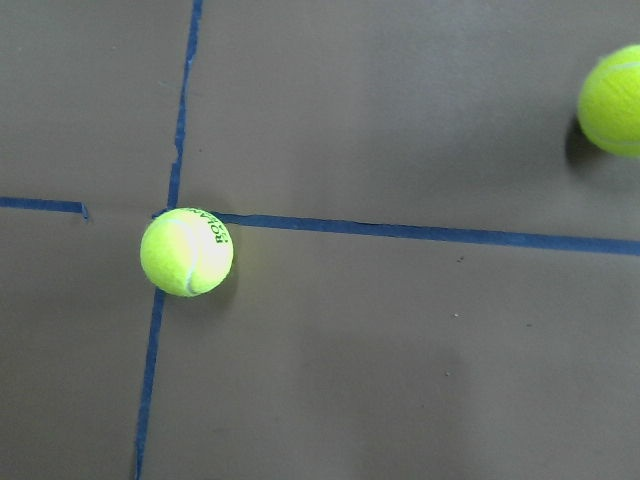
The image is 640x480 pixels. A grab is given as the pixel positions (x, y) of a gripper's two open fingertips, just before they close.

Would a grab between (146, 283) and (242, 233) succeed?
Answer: Yes

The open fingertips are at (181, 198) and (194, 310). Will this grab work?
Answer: Yes

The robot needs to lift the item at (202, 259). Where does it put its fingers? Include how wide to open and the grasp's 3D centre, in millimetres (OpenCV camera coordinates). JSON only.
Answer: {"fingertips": [[183, 310], [200, 196]], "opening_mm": 88, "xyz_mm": [-99, 11, 356]}

